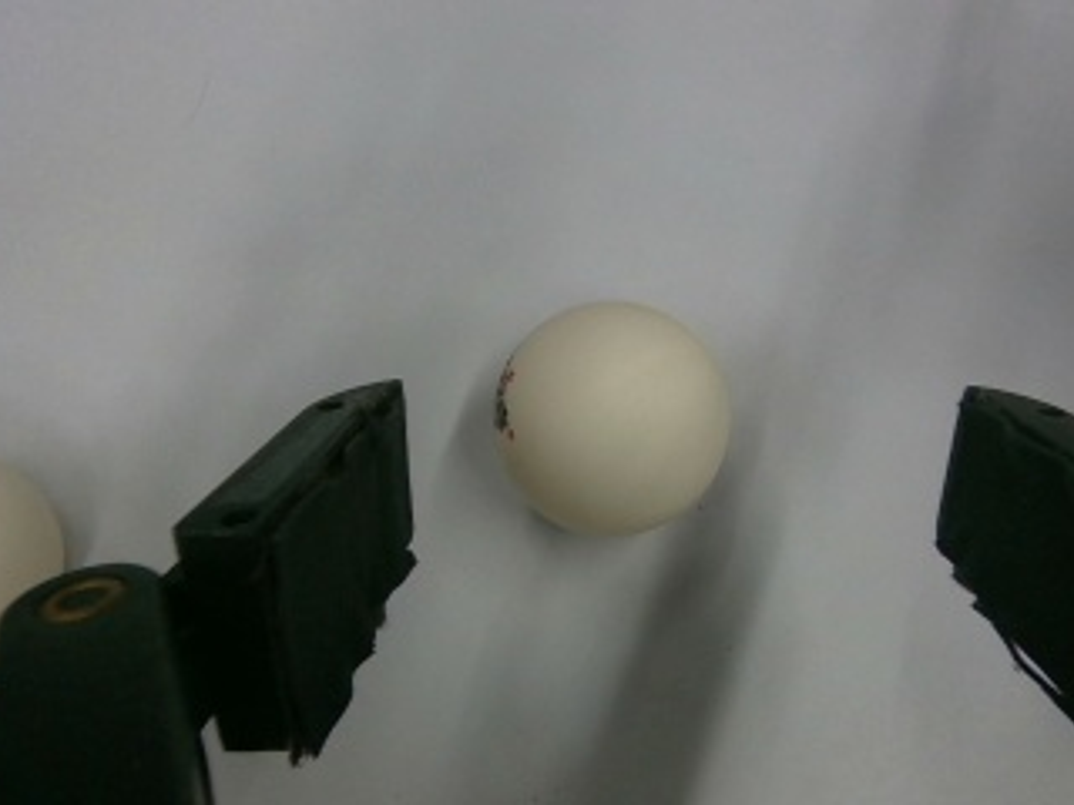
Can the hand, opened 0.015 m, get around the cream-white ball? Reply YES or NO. NO
